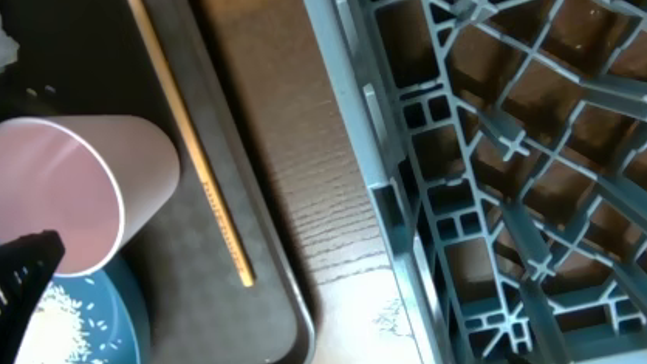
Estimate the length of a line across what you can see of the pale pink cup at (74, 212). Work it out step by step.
Real span ≈ 7.6 cm
Edge pixels: (74, 116), (74, 274)
Span in pixels = 274 − 116 = 158 px
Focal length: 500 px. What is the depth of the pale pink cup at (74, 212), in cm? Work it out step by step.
Distance from the camera = focal length × real span ÷ span in pixels = 500 × 7.6 ÷ 158 = 24.1 cm
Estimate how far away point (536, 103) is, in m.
0.272
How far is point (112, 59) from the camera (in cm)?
29.0
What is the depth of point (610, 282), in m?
0.289
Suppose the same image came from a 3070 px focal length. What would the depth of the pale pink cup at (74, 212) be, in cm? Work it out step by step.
Distance from the camera = focal length × real span ÷ span in pixels = 3070 × 7.6 ÷ 158 = 147.7 cm
